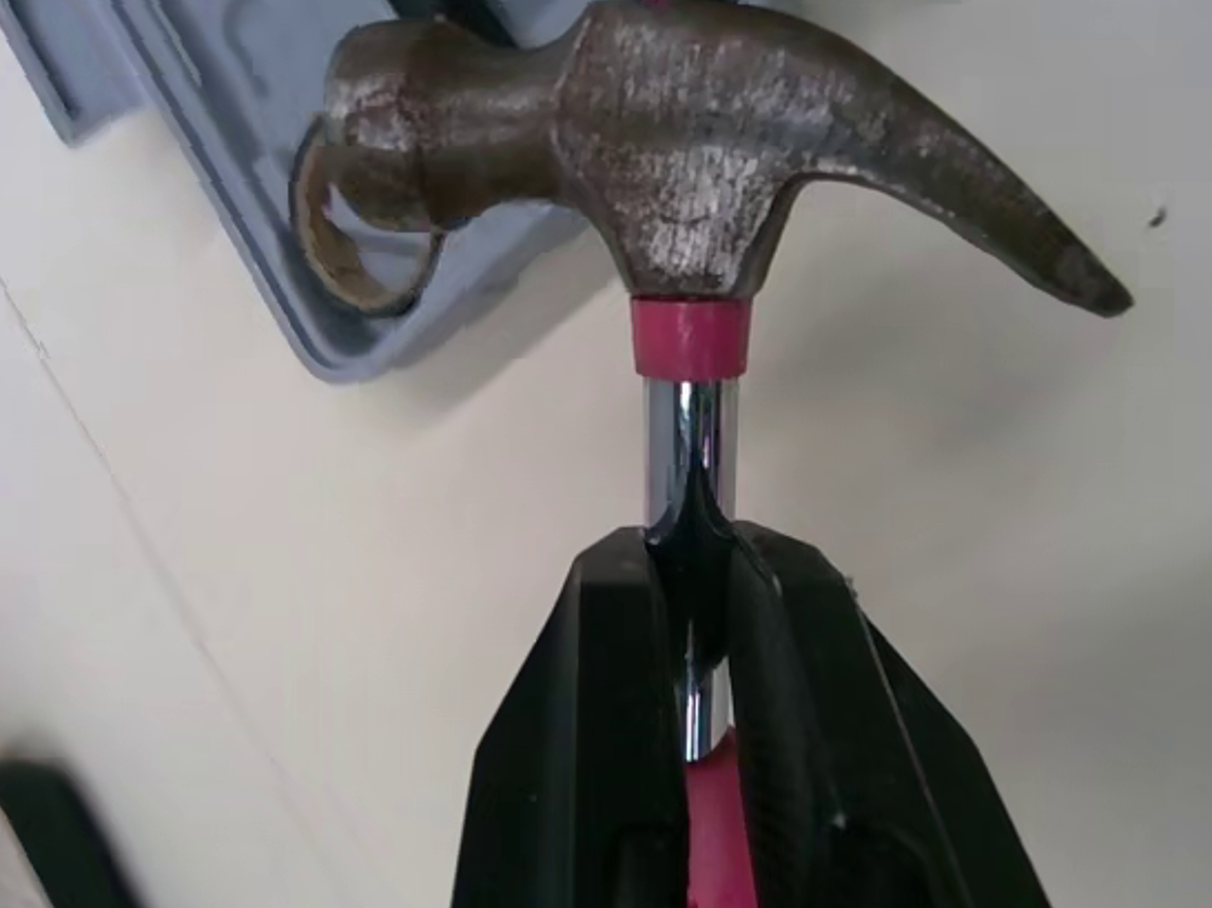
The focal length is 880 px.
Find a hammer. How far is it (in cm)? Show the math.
Location: (650, 136)
Endpoints: (711, 4), (711, 301)
Span in pixels = 301 - 4 = 297 px
Physical span ≈ 2.8 cm
Depth = focal length · physical span / span in pixels = 880 · 2.8 / 297 = 8.3 cm
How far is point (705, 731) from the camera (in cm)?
9.4
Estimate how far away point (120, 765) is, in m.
0.279
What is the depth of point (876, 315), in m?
0.134
